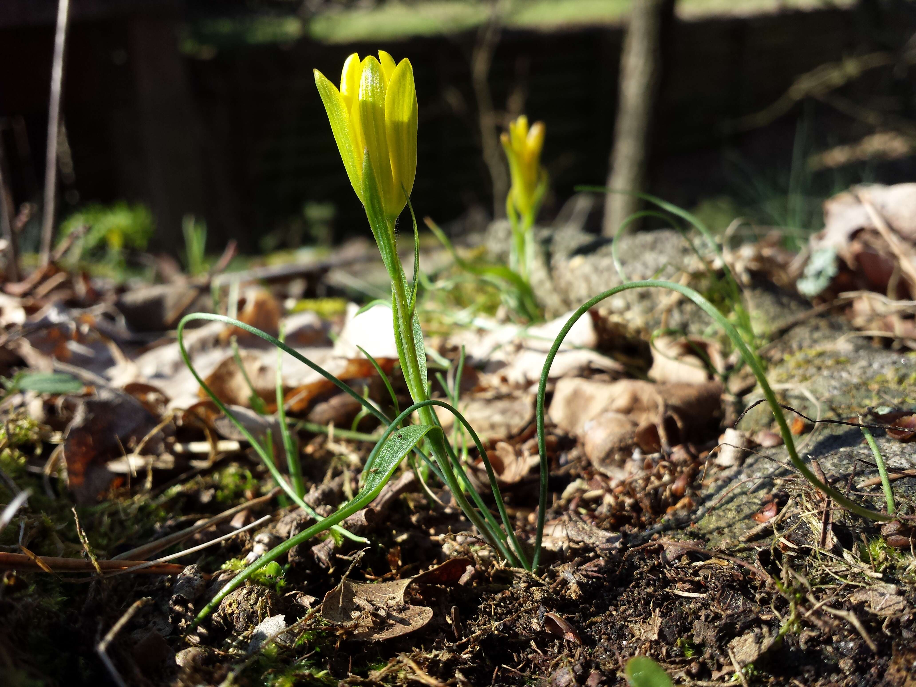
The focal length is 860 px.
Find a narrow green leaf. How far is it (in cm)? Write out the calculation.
Pixel: (360, 501)
Edges: (191, 626), (433, 426)
Size in the image = √((433 - 191)² + (626 - 426)²) = 314 px
Actual size ≈ 3.0 cm
Distance = focal length · actual size / size in the image = 860 · 3.0 / 314 = 8.2 cm
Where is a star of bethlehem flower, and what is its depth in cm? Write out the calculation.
Pixel: (376, 125)
Edges: (355, 54), (392, 217)
Size in the image = √((392 - 355)² + (217 - 54)²) = 167 px
Actual size ≈ 1.7 cm
Distance = focal length · actual size / size in the image = 860 · 1.7 / 167 = 8.8 cm
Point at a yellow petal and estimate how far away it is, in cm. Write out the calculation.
Pixel: (375, 125)
Edges: (367, 57), (385, 207)
Size in the image = √((385 - 367)² + (207 - 57)²) = 151 px
Actual size ≈ 1.5 cm
Distance = focal length · actual size / size in the image = 860 · 1.5 / 151 = 8.5 cm
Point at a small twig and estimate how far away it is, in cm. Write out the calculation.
Pixel: (193, 548)
Edges: (105, 575), (272, 517)
Size in the image = √((272 - 105)² + (575 - 517)²) = 177 px
Actual size ≈ 2.1 cm
Distance = focal length · actual size / size in the image = 860 · 2.1 / 177 = 10.2 cm
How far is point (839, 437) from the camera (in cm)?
11.0
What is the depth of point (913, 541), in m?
0.093
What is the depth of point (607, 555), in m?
0.104
